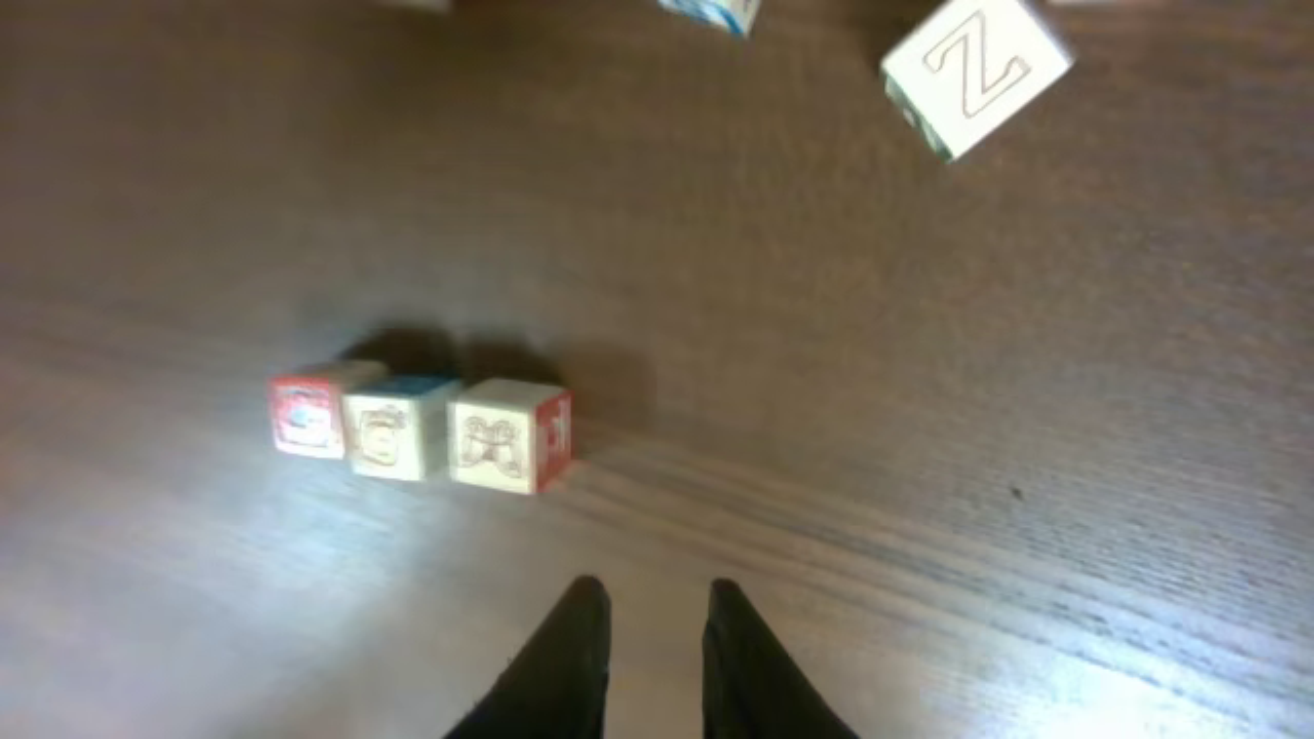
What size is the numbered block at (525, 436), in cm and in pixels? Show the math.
Physical size ≈ 4.1 cm
Opposite edges: (449, 434), (570, 438)
Size in pixels = sqrt((570 - 449)^2 + (438 - 434)^2) = 121 px
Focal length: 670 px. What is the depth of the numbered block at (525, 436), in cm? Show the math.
Distance = focal length * physical size / size in pixels = 670 * 4.1 / 121 = 22.7 cm
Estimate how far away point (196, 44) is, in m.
0.26
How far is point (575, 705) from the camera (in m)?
0.07
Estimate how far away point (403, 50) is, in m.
0.23
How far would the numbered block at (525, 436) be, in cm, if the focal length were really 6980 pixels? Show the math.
Distance = focal length * physical size / size in pixels = 6980 * 4.1 / 121 = 236.5 cm
